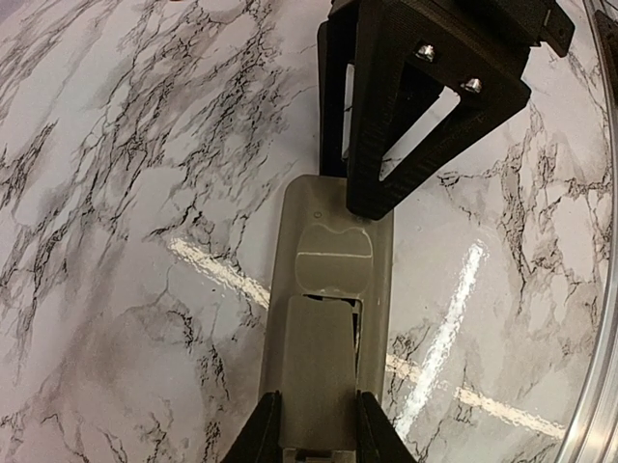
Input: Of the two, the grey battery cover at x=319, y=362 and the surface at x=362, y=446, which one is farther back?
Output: grey battery cover at x=319, y=362
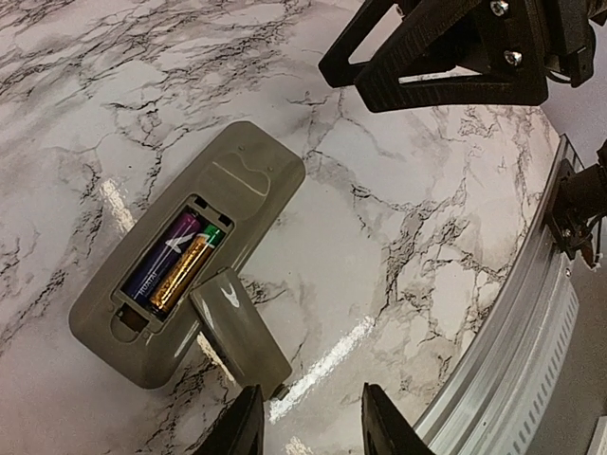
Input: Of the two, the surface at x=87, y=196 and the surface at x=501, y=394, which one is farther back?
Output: surface at x=501, y=394
